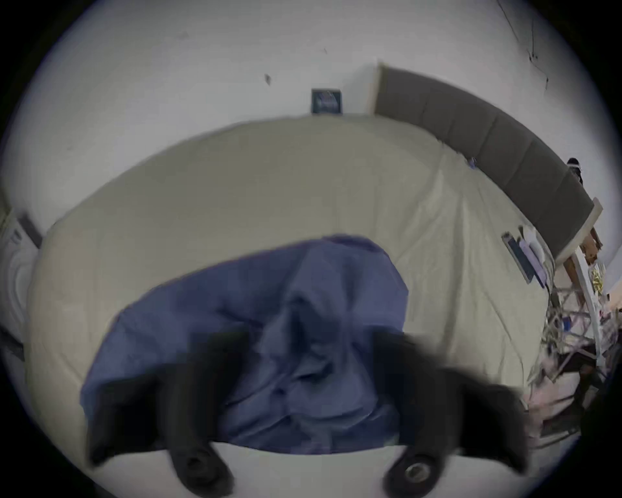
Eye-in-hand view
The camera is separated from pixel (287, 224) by 26.1 centimetres.
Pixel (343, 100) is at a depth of 77.8 centimetres.
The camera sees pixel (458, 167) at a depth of 43.4 centimetres.
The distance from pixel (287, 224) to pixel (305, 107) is 82.8 centimetres.
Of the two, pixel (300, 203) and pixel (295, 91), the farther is pixel (295, 91).
